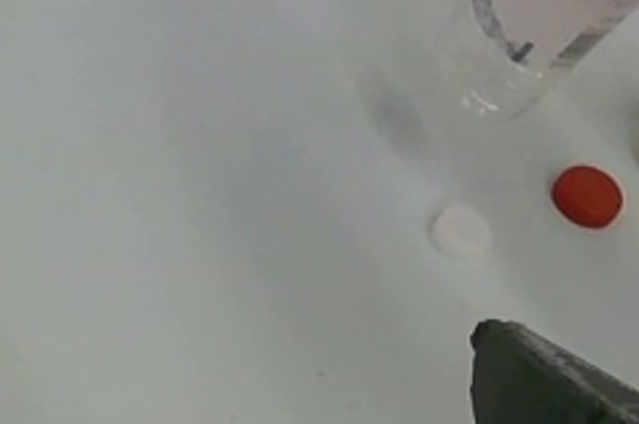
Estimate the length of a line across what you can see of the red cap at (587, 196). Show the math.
Physical span ≈ 4.0 cm
Edges: (563, 172), (612, 221)
Span in the image = sqrt((612 - 563)^2 + (221 - 172)^2) = 69 px
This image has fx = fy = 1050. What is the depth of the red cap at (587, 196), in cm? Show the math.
Distance from the camera = focal length * physical span / span in the image = 1050 * 4.0 / 69 = 60.9 cm
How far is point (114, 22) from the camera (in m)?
0.645
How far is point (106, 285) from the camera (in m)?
0.531
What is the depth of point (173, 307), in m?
0.532
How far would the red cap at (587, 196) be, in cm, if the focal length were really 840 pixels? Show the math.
Distance from the camera = focal length * physical span / span in the image = 840 * 4.0 / 69 = 48.7 cm
